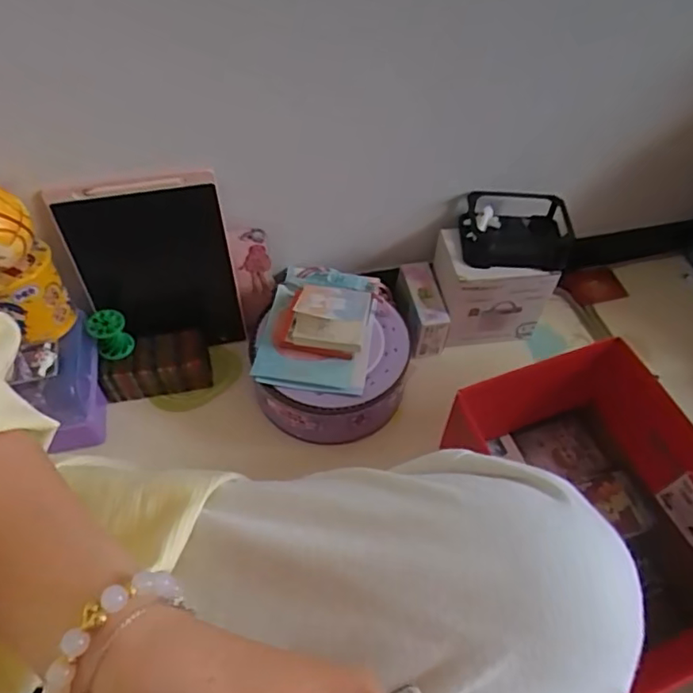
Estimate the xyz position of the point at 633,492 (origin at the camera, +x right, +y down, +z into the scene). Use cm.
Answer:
(29.9, 15.2, 60.2)

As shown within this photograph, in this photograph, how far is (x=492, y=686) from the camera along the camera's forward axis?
9.49 inches

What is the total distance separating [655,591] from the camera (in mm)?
618

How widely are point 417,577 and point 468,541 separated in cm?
2.8

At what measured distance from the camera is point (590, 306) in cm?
87.7

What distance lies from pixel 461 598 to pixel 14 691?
184mm

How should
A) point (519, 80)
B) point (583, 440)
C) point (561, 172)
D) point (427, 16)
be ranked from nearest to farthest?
1. point (427, 16)
2. point (519, 80)
3. point (583, 440)
4. point (561, 172)

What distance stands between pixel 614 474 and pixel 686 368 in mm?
298

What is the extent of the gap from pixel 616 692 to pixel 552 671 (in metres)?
0.039

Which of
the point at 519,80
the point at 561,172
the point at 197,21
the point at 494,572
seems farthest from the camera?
the point at 561,172

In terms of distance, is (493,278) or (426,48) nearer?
(426,48)

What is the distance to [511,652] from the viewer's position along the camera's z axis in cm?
23.9

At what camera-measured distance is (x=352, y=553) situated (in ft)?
0.855

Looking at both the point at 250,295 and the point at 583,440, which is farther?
the point at 250,295

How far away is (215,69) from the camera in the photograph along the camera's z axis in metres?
0.539

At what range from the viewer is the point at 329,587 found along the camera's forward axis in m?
0.256

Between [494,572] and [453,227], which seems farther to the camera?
[453,227]

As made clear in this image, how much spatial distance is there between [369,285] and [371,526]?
20.46 inches

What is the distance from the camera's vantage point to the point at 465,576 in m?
0.250

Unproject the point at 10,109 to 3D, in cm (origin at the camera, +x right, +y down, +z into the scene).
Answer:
(-32.9, -23.2, 56.6)

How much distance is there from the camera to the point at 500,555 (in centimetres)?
25.3

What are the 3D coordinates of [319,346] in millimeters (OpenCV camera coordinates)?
(-32, 0, 706)

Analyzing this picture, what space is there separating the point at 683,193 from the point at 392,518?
779mm
